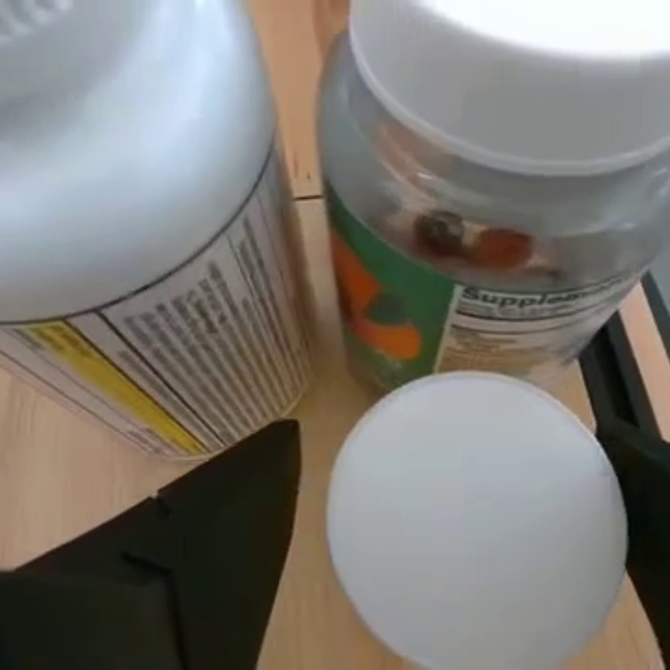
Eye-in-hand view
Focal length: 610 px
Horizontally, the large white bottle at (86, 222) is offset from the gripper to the left.
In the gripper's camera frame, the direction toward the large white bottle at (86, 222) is up.
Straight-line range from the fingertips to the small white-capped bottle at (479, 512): one inch.
